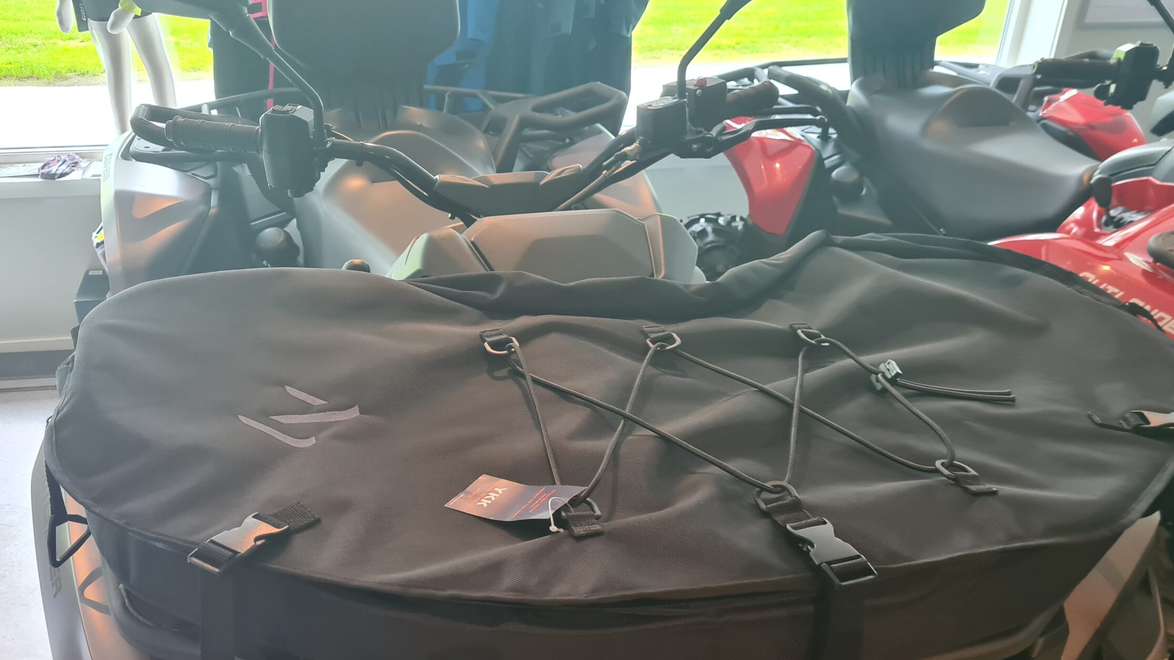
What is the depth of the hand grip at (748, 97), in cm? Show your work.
Endpoints: (724, 108), (779, 92)
Real span ≈ 7.8 cm
Apparent span = √((779 - 724)² + (108 - 92)²) = 57 px
Focal length ≈ 1010 px
Distance = focal length · real span / apparent span = 1010 · 7.8 / 57 = 138.2 cm
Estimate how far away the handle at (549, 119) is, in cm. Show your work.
Endpoints: (489, 143), (627, 98)
Real span ≈ 28.1 cm
Apparent span = √((627 - 489)² + (143 - 98)²) = 145 px
Distance = focal length · real span / apparent span = 1010 · 28.1 / 145 = 195.7 cm
